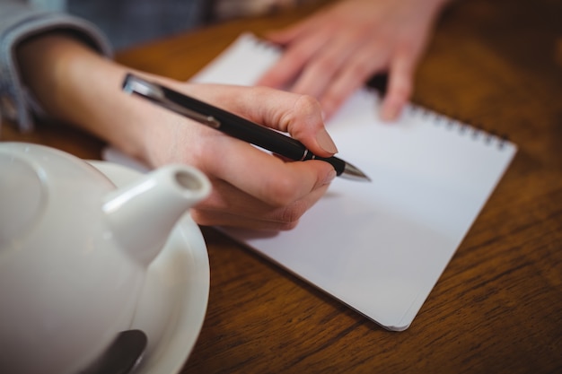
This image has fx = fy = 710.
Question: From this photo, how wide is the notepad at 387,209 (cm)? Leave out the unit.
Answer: 16.9

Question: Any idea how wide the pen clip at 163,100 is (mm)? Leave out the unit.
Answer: 5

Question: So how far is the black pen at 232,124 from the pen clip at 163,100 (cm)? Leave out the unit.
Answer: 3.6

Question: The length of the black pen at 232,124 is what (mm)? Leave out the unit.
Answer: 115

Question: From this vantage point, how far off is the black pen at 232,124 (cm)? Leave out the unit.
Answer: 31.2

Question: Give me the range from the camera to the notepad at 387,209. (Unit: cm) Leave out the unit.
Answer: 38.9

